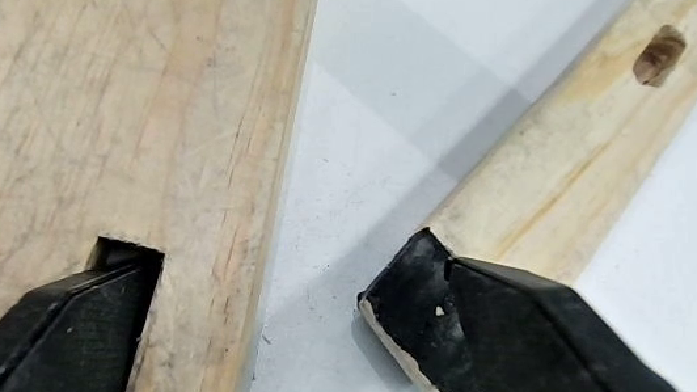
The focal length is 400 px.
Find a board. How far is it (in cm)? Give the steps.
Position in the image: (541, 201)
Edges: (528, 113), (629, 199)
Span in pixels = √((629 − 528)² + (199 − 113)²) = 133 px
Physical span ≈ 4.0 cm
Depth = focal length × physical span / span in pixels = 400 × 4.0 / 133 = 12.0 cm
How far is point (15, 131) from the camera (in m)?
0.095
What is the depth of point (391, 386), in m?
0.115
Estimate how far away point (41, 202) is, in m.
0.091
